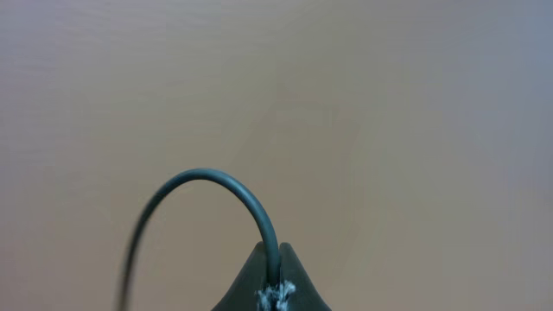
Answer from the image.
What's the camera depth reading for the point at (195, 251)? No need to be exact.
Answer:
27 centimeters.
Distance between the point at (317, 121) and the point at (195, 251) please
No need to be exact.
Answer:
18 centimeters.
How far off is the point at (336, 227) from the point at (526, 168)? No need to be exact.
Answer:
28 centimeters.
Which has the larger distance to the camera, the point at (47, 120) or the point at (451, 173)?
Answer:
The point at (451, 173).
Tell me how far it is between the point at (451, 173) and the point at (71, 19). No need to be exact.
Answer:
41 centimeters.
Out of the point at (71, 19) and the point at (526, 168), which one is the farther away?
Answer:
The point at (526, 168).
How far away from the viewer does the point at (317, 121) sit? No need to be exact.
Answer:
28 centimeters.
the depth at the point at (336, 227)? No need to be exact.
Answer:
31 centimeters.
